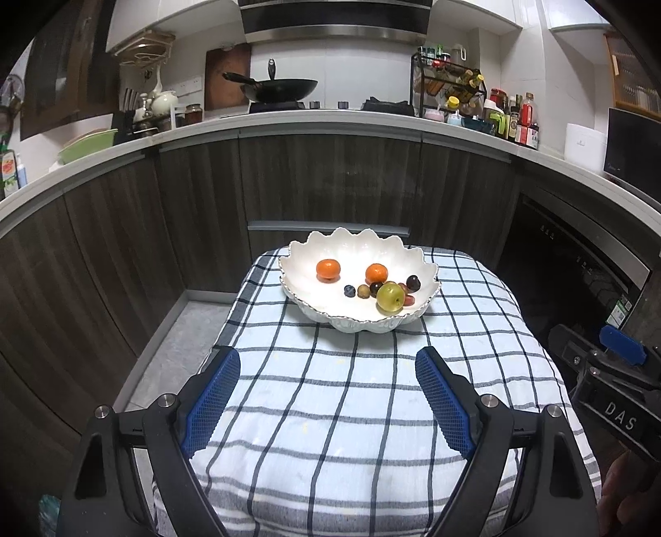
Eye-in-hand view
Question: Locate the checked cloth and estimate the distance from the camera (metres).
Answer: 372,413, 0.277 m

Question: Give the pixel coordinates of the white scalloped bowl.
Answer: 331,252

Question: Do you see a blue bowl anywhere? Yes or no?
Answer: No

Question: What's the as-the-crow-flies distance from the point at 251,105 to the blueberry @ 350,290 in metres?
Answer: 0.867 m

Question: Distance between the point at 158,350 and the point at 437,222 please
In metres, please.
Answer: 1.223 m

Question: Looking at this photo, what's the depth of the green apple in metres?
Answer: 0.401 m

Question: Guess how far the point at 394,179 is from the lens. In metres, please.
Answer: 0.753 m

